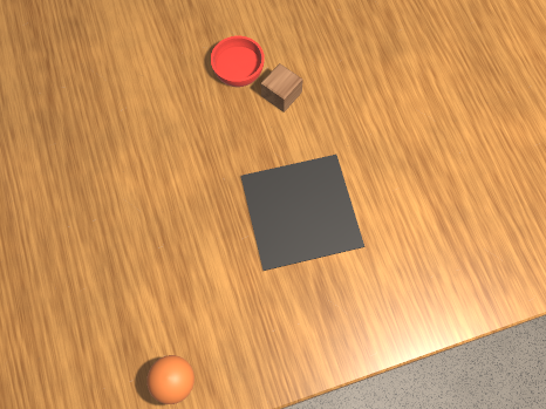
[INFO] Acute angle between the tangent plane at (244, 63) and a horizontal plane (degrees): 0
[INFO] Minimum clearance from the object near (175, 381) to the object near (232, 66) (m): 0.28
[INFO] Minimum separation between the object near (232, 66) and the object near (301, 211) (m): 0.10
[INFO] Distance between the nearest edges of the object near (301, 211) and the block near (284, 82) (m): 0.06
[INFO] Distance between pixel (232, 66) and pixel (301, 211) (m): 0.18
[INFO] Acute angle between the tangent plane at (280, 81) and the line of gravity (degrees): 90
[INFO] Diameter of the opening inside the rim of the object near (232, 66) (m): 0.05
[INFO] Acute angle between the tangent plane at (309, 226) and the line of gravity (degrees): 90
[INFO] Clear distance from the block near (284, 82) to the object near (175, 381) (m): 0.26
